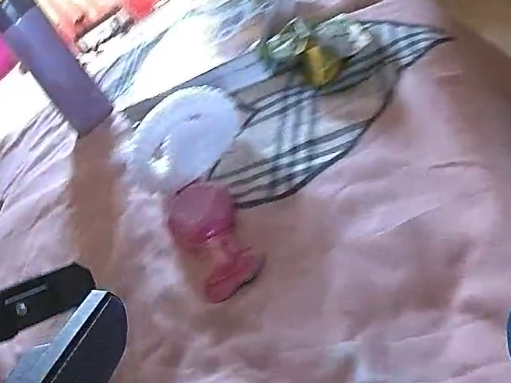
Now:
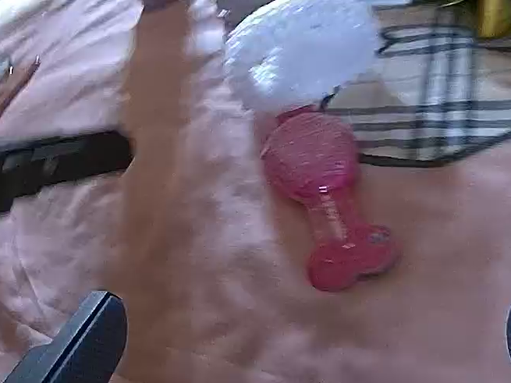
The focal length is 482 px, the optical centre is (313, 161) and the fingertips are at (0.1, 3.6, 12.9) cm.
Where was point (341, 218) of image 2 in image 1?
[223, 249]
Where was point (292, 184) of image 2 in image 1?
[188, 237]
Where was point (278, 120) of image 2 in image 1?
[176, 195]
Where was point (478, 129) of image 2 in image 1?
[317, 159]
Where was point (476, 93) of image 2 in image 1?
[315, 132]
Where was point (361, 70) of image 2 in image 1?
[233, 141]
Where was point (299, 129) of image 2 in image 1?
[188, 197]
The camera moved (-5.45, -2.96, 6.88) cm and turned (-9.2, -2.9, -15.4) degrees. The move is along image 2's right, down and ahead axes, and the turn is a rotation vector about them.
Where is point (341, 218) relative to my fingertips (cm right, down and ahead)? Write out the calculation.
Same point in image 1: (223, 249)
Lens distortion: small
Without the rotation = (223, 249) rotated by (9.2, 2.9, 15.4) degrees = (239, 148)
Disparity in x = 239 - 341 = -102 px
Pixels from centre = 239 - 313 = -74 px
Depth = (focal length * move right - pixels from centre * move ahead) / disparity = (482 * (-5.45) - (-74) * 6.88) / (-102) = (-2626.9 - (-509.12)) / (-102) = -2117.78 / (-102) = 20.8 cm
Right of the camera = (x - centre x) * depth / focal length = (341 - 313) * 20.8 / 482 = 1.2 cm
Down from the camera = (y - centre y) * depth / focal length = (218 - 161) * 20.8 / 482 = 2.5 cm
From the fingertips = (right, down, depth) - fingertips = (1.2, 2.5, 20.8) - (0.1, 3.6, 12.9) = (1.1, -1.1, 7.9) cm
Between the fingers? no
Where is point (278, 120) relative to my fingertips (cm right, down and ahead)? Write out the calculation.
Same point in image 1: (176, 195)
Lens distortion: too large to triangulate
Depth by eye ≈ 25.2 cm
Right of the camera = (x - centre x) * depth / focal length = (278 - 313) * 25.2 / 482 = -1.8 cm
Down from the camera = (y - centre y) * depth / focal length = (120 - 161) * 25.2 / 482 = -2.1 cm
From the fingertips = (right, down, depth) - fingertips = (-1.8, -2.1, 25.2) - (0.1, 3.6, 12.9) = (-1.9, -5.7, 12.3) cm
Between the fingers? no
